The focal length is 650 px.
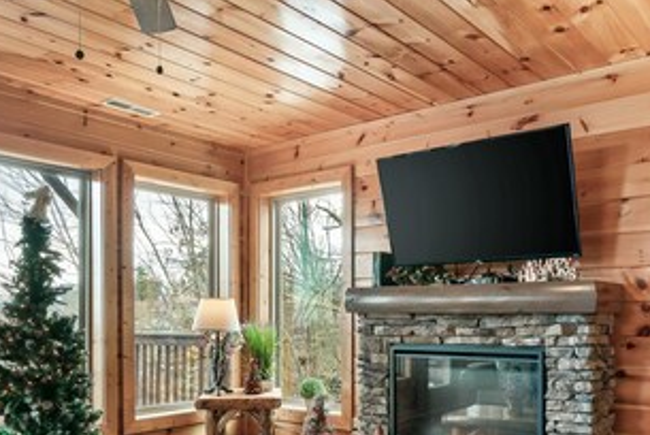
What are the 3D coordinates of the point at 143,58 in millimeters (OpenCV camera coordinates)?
(-983, -840, 3720)

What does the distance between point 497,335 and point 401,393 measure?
2.60 ft

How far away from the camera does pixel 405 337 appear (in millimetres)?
3998

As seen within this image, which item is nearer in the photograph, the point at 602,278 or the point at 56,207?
the point at 602,278

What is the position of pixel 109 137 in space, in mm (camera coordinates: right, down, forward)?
(-1488, -527, 4657)

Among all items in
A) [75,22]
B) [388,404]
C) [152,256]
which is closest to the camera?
[75,22]

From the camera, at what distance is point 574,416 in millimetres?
3214

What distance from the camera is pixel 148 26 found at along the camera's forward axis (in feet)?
8.43

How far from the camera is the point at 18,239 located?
3839 millimetres

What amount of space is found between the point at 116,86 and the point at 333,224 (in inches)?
71.3

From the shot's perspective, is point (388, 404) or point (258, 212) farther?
point (258, 212)

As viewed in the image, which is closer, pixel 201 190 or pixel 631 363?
pixel 631 363

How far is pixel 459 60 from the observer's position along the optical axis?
143 inches

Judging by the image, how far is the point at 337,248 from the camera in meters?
4.94

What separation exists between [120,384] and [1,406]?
0.99m

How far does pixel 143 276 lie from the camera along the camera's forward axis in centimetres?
485

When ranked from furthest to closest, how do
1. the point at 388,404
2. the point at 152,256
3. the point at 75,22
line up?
1. the point at 152,256
2. the point at 388,404
3. the point at 75,22

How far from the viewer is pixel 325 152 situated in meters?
5.00

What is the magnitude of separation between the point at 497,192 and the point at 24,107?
9.68 ft

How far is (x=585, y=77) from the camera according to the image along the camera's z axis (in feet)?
12.3

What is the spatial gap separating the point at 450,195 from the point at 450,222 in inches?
6.5

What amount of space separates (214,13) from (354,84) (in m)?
1.10

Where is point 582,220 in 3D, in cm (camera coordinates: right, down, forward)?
(147, 3, 366)
